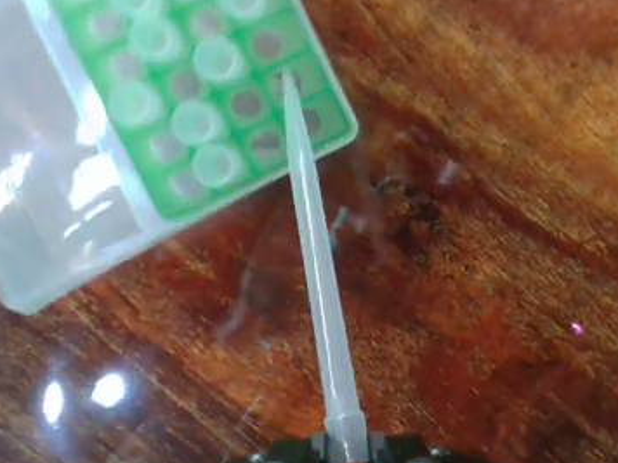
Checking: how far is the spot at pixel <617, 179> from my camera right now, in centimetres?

About 41.4 centimetres.

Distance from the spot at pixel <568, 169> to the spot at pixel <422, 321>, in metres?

About 0.116 metres.

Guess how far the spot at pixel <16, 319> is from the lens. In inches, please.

About 18.3 inches.

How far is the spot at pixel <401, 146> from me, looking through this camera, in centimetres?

About 42.7 centimetres.

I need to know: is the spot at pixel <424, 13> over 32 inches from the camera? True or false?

False.

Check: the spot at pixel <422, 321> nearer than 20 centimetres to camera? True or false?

False.

